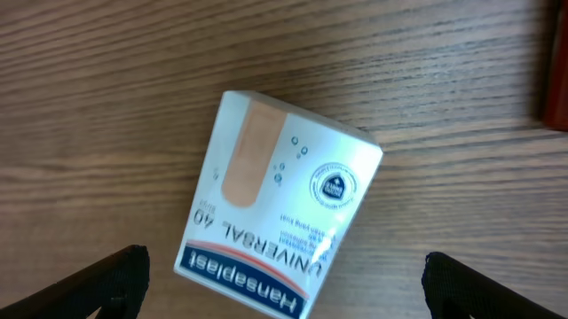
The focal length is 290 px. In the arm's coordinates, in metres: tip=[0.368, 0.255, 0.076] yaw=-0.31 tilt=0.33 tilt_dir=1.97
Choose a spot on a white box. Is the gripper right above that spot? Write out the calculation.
White box: pixel (290, 164)
Spot straight below the gripper: (305, 208)
Gap right in the picture ≈ -0.007 m
Gap up in the picture ≈ 0.022 m
Picture right, in the arm's axes = (cos(yaw), sin(yaw)) = (cos(-0.31), sin(-0.31)) = (0.952, -0.305)
Picture up, in the arm's axes = (-sin(yaw), cos(yaw)) = (0.305, 0.952)
Move = gap right × picture right + gap up × picture up = -0.007 × (0.952, -0.305) + 0.022 × (0.305, 0.952) = (0.000, 0.023) m
Goal = tip + move = (0.368, 0.255) + (0.000, 0.023) = (0.368, 0.278) m
Distance to move = √(0.000² + 0.023²) = 0.023 m
Lined up (within 0.02 m)? 0.023 ≥ 0.02, so no
